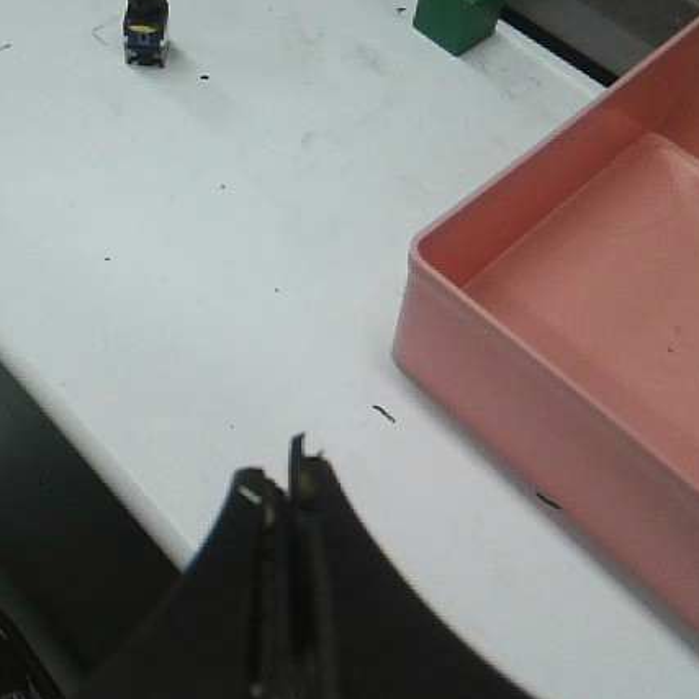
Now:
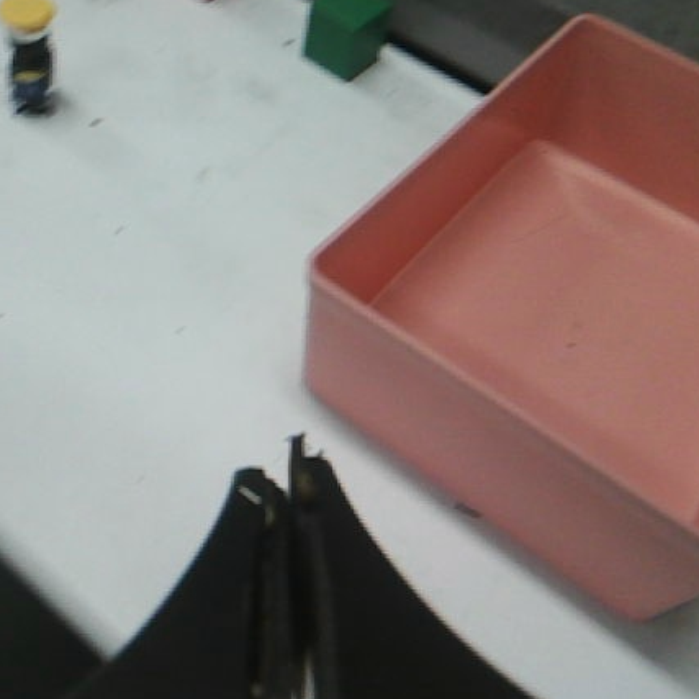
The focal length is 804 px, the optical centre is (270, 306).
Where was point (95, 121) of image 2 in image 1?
[204, 77]
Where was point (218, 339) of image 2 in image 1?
[310, 306]
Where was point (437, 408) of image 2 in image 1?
[530, 399]
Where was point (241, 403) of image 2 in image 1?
[328, 371]
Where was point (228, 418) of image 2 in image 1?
[314, 384]
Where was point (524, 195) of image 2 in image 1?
[632, 189]
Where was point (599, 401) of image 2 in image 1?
[690, 408]
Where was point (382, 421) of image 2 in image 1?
[468, 405]
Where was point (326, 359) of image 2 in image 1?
[420, 338]
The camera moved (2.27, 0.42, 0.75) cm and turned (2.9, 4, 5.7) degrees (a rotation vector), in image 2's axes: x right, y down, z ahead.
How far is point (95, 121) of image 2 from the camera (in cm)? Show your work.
Same point in image 1: (204, 77)
Lens distortion: small
Without the rotation = (204, 77) rotated by (-2.9, -4, -5.7) degrees = (128, 129)
Shift in x = 128 - 95 = 33 px
Pixels from centre = 128 - 270 = -142 px
Depth = (focal length · move right - pixels from centre · move ahead) / shift = (804 · 2.27 - (-142) · 0.75) / 33 = (1825.08 - (-106.5)) / 33 = 1931.58 / 33 = 58.5 cm
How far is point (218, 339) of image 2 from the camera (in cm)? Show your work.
Same point in image 1: (310, 306)
Lens distortion: small
Without the rotation = (310, 306) rotated by (-2.9, -4, -5.7) degrees = (256, 345)
Shift in x = 256 - 218 = 38 px
Pixels from centre = 256 - 270 = -14 px
Depth = (focal length · move right - pixels from centre · move ahead) / shift = (804 · 2.27 - (-14) · 0.75) / 38 = (1825.08 - (-10.5)) / 38 = 1835.58 / 38 = 48.3 cm
